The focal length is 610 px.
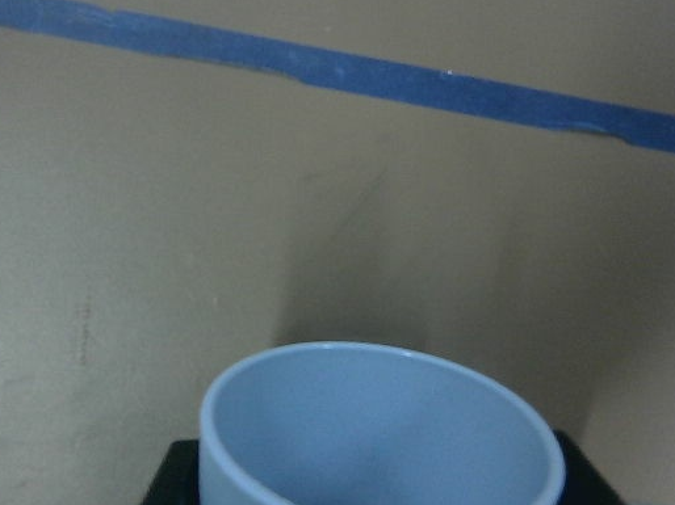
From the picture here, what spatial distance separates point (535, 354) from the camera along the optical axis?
177mm

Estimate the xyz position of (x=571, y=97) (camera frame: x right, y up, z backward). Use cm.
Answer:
(6.3, 4.2, -16.5)

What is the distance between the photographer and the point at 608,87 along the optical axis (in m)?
0.17

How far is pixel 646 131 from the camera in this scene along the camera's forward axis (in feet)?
0.55

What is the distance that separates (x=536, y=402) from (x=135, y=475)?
0.386 feet

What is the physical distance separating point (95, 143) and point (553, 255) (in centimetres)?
12.9

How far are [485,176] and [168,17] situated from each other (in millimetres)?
94

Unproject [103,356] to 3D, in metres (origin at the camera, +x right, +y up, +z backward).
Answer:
(-0.066, -0.029, -0.169)

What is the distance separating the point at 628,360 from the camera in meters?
0.18

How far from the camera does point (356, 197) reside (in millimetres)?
166

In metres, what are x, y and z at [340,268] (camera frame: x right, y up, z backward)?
(0.001, -0.004, -0.169)

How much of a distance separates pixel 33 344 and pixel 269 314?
0.217 feet

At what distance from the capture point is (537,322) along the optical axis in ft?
0.57

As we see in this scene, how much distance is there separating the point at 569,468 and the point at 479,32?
10.9cm

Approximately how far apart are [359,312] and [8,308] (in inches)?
3.81

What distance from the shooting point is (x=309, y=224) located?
167 millimetres

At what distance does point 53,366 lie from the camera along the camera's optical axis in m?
0.17

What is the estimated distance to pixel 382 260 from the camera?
16.9 centimetres
